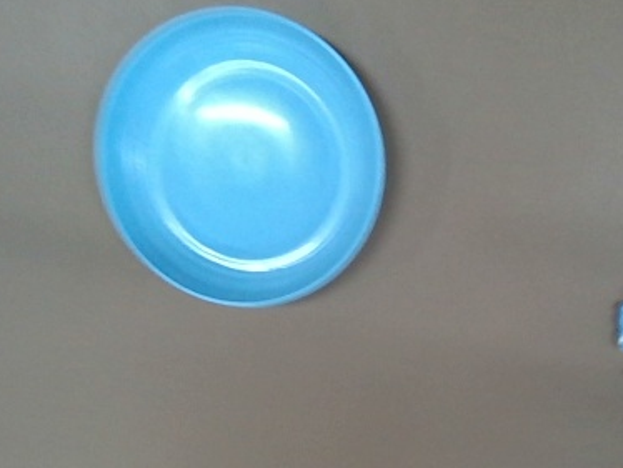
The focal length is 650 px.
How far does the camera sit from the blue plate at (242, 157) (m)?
0.454m.

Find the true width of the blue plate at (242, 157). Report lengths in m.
0.201m.

